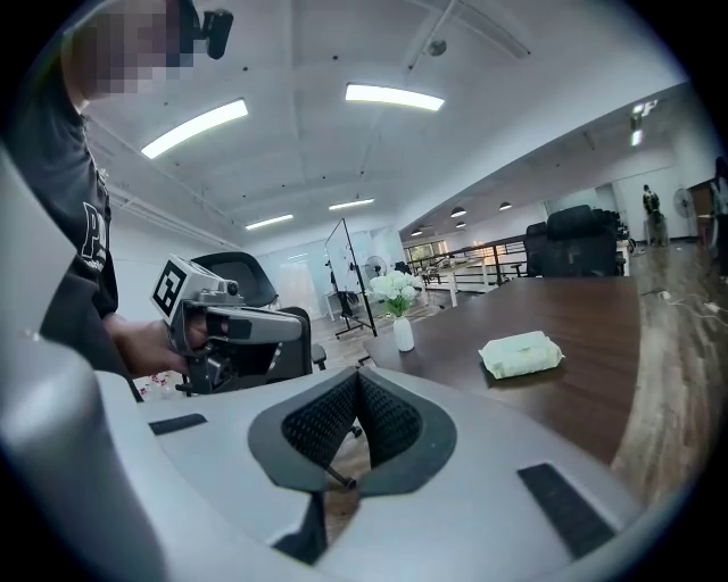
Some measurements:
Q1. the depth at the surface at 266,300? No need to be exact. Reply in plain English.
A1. The camera sees the surface at 266,300 at a depth of 50 centimeters.

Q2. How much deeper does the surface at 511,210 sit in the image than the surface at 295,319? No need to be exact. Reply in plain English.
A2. Along the optical axis, the surface at 511,210 is offset behind the surface at 295,319 by 406 centimeters.

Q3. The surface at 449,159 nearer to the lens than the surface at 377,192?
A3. Yep

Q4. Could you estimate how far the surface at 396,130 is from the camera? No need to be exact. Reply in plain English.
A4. The distance between the lens and the surface at 396,130 is 278 centimeters.

